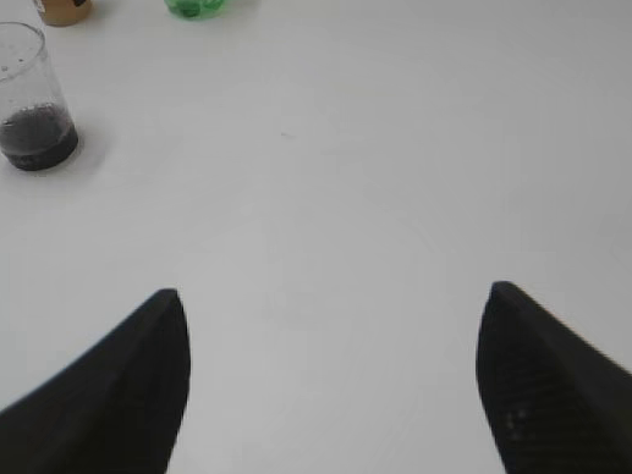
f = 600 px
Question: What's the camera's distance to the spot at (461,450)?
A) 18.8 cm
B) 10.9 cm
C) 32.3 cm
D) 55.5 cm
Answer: C

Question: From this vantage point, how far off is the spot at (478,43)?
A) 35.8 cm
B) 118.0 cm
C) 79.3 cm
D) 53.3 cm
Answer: D

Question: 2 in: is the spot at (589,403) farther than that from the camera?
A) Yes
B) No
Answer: A

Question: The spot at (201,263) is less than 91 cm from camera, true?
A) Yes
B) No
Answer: A

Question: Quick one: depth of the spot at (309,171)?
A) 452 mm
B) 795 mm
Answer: A

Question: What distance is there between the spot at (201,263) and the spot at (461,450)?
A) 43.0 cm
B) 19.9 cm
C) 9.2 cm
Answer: B

